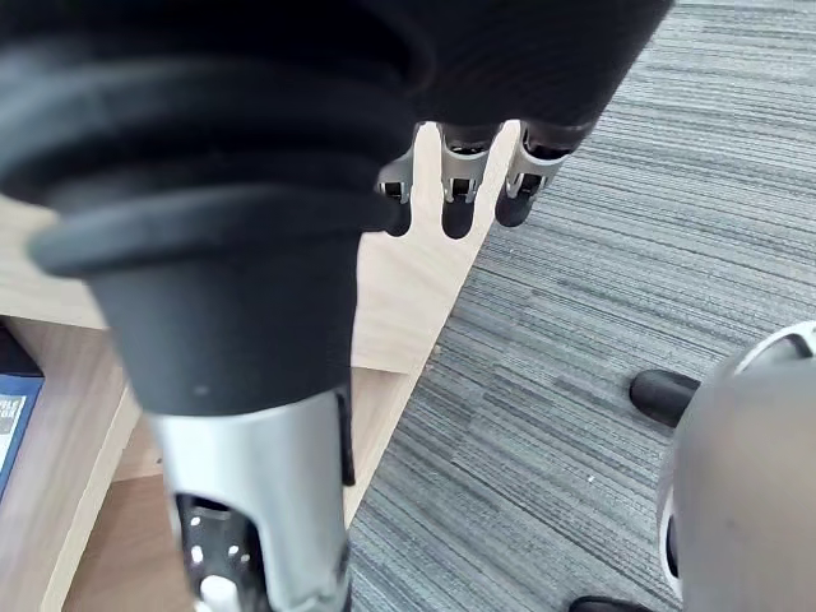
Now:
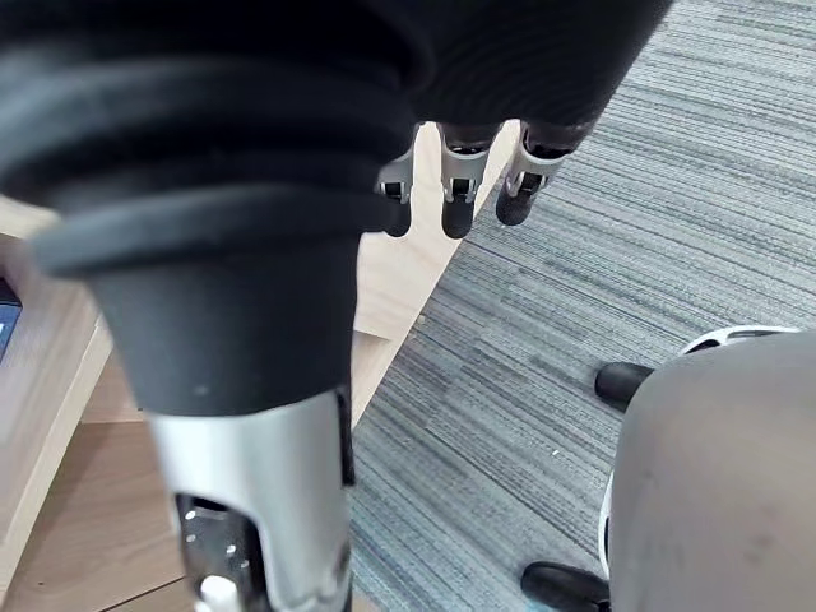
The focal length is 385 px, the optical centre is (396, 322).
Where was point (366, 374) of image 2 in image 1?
[387, 410]
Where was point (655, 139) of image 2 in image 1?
[656, 153]
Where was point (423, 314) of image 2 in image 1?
[439, 343]
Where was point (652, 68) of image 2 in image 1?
[644, 84]
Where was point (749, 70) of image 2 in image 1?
[742, 77]
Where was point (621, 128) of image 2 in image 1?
[620, 144]
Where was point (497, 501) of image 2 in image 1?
[534, 535]
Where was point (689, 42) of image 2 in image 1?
[678, 55]
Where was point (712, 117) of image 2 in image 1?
[711, 126]
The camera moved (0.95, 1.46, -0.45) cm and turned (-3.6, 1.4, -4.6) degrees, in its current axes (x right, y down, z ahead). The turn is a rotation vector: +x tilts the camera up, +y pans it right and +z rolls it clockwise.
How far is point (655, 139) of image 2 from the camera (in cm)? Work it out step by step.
In image 1: (656, 153)
Lens distortion: small
Corrected for the turn = (656, 153) rotated by (3.6, -1.4, 4.6) degrees = (663, 148)
Parallax in y = 148 - 139 = 9 px, too small to triangulate
Estimated depth ≈ 58.8 cm
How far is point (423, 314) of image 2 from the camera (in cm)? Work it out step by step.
In image 1: (439, 343)
Lens distortion: small
Corrected for the turn = (439, 343) rotated by (3.6, -1.4, 4.6) degrees = (429, 322)
Parallax in y = 322 - 314 = 8 px, too small to triangulate
Estimated depth ≈ 70.8 cm
